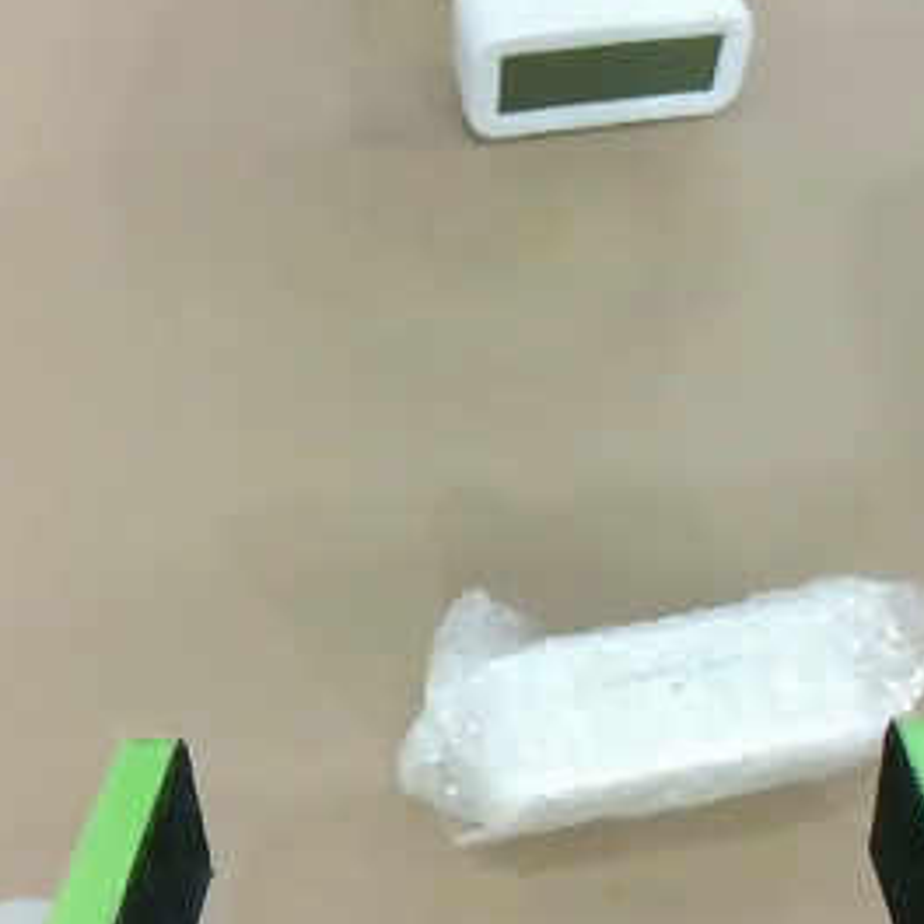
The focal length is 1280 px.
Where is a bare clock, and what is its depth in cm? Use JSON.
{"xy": [607, 50], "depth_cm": 57.2}
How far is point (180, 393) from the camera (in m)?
0.538
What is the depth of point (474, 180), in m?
0.600
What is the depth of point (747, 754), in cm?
40.2
